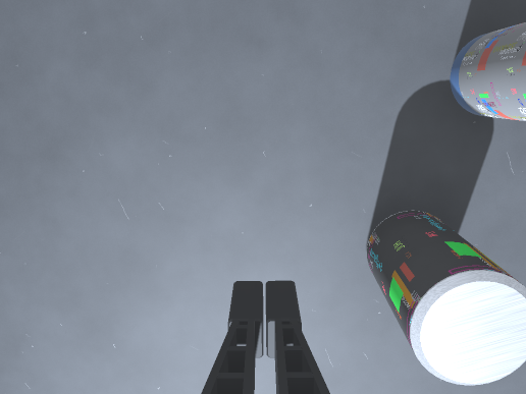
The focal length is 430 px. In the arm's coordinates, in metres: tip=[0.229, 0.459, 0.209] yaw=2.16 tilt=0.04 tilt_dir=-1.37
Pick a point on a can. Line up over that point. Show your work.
Can: at (452, 300)
Going straight down, the gripper lands at: (272, 181)
Gap right in the image ≈ 0.092 m
Gap up in the image ≈ -0.037 m
Image right, in the arm's axes = (cos(yaw), sin(yaw)) = (cos(2.16), sin(2.16)) = (-0.556, 0.831)
Image up, in the arm's axes = (-sin(yaw), cos(yaw)) = (-0.831, -0.556)
Move = gap right × image right + gap up × image up = 0.092 × (-0.556, 0.831) + (-0.037) × (-0.831, -0.556) = (-0.020, 0.097) m
Goal = tip + move = (0.229, 0.459) + (-0.020, 0.097) = (0.209, 0.556) m
Length of the move = √((-0.020)² + 0.097²) = 0.099 m
Lined up already (within 0.02 m)? 0.099 ≥ 0.02, so no
